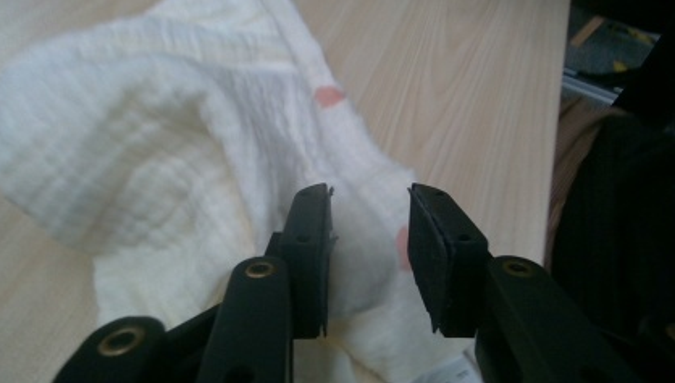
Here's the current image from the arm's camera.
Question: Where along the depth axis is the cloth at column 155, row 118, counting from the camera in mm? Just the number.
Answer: 102

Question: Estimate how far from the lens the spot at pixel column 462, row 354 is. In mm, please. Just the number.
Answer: 116

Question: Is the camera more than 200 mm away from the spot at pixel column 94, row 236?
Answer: No

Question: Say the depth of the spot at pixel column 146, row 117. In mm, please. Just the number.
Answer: 101

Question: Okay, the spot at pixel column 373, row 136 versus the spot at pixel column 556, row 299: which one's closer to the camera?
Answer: spot at pixel column 556, row 299

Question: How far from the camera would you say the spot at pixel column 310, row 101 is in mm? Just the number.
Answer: 172

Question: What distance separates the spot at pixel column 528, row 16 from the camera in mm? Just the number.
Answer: 242

